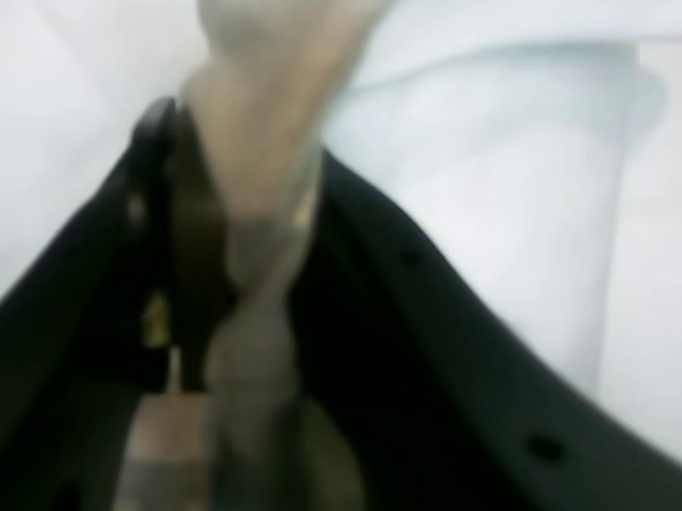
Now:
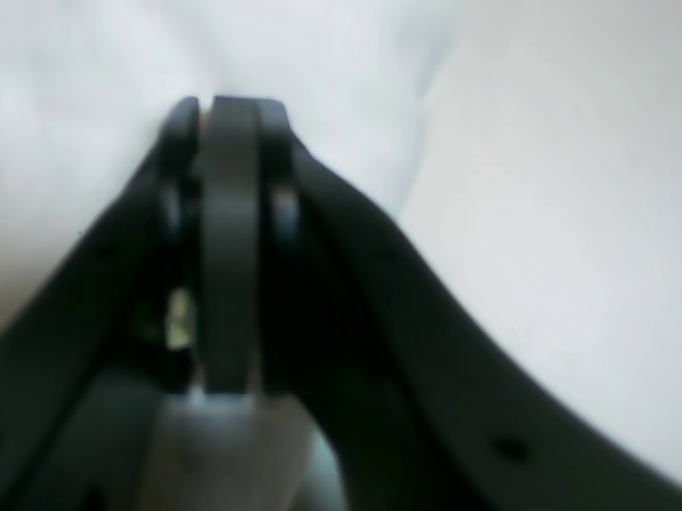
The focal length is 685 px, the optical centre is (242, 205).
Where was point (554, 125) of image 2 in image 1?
hidden
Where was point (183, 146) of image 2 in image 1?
on the gripper
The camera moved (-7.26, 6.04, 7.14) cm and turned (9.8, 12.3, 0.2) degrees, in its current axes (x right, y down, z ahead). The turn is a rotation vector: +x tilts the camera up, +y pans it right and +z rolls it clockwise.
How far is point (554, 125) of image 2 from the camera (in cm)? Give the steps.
Same point in image 1: hidden, so can't triangulate
Depth ≈ 14.2 cm
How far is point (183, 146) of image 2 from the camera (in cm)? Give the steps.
Same point in image 1: it moves with the camera, so can't triangulate
Depth ≈ 10.7 cm
